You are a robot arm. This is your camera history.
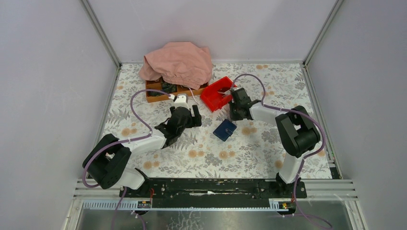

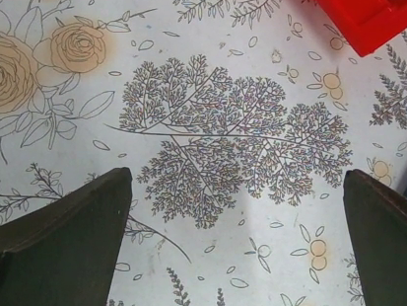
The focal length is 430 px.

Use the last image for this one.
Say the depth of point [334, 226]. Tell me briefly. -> The depth is 24 cm.
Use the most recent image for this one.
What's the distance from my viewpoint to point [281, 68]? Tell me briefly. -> Point [281, 68] sits about 24 cm away.
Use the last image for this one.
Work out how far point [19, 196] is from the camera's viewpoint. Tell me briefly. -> Point [19, 196] sits about 21 cm away.
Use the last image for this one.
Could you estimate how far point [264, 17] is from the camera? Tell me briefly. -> Looks like 24 cm.
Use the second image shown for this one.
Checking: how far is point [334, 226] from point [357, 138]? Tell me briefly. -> approx 5 cm
